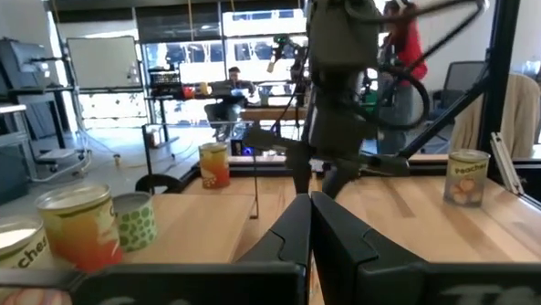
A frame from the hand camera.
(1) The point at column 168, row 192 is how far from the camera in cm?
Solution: ~65.0 cm
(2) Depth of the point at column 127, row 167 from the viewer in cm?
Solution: ~345.0 cm
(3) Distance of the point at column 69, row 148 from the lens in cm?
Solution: ~365.6 cm
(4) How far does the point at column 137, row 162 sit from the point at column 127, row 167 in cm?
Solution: ~13.5 cm
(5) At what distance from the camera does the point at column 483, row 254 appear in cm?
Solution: ~40.6 cm
